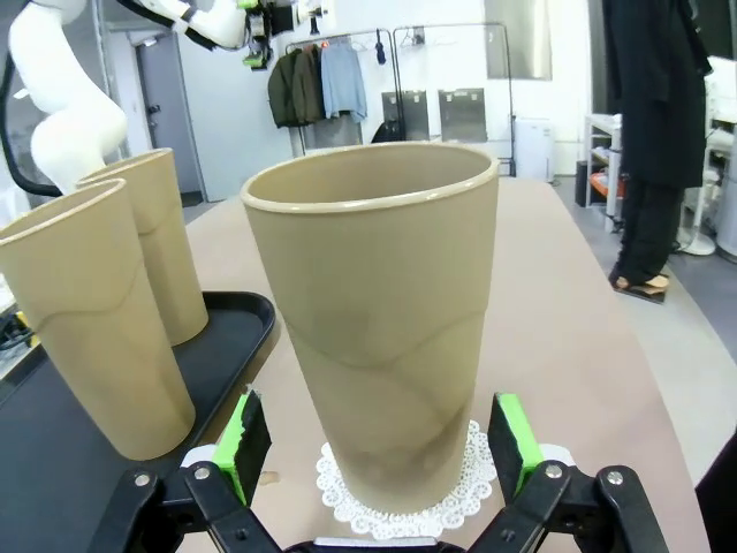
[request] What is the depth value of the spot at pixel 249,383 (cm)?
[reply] 28.1 cm
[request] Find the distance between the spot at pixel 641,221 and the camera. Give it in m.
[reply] 1.646 m
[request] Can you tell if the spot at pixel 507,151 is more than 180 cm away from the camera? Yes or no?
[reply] yes
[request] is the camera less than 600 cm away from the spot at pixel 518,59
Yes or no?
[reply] yes
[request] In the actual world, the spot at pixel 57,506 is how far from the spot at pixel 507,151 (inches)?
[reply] 150.6 in
